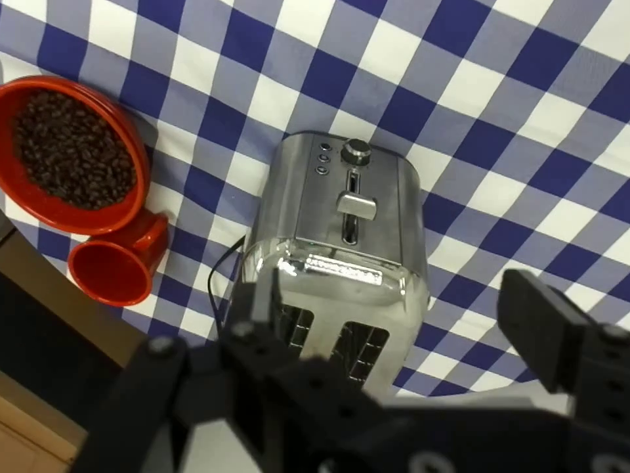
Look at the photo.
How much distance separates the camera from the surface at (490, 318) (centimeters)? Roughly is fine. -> 59cm
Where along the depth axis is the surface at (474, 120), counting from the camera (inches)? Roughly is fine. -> 17in
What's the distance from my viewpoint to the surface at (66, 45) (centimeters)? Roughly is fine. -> 44cm
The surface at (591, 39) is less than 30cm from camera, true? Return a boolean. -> false
